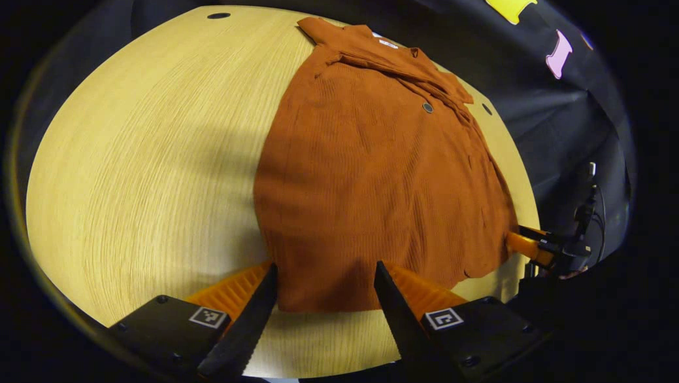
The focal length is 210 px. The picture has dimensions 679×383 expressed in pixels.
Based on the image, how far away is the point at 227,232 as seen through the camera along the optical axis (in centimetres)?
12.9

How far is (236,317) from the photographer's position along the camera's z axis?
68 mm

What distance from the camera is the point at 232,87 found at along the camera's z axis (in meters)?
0.175

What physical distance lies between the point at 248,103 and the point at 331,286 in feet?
0.656

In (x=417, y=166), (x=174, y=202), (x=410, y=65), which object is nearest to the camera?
(x=174, y=202)

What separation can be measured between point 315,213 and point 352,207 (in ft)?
0.103

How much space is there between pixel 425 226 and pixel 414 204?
28 millimetres

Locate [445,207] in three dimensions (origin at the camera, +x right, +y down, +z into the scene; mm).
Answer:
(120, 22, 215)

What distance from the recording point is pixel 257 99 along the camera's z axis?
0.181 meters

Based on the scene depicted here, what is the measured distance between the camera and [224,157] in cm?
14.7

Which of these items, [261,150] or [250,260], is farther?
[261,150]

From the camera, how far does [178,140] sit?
0.439 feet

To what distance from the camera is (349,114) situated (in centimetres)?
21.5

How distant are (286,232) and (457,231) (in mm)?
187

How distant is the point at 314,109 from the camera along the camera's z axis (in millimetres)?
198

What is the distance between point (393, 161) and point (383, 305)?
0.154 m

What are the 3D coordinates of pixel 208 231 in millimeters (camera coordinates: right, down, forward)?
(-91, 33, 123)

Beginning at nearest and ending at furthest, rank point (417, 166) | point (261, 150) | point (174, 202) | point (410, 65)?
point (174, 202), point (261, 150), point (417, 166), point (410, 65)

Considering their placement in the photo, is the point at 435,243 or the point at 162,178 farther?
the point at 435,243

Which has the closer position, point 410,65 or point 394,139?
point 394,139

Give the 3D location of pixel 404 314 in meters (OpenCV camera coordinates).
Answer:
(0.032, 0.069, 0.083)

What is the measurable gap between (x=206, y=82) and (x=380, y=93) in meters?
0.222

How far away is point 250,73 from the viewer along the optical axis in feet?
0.628
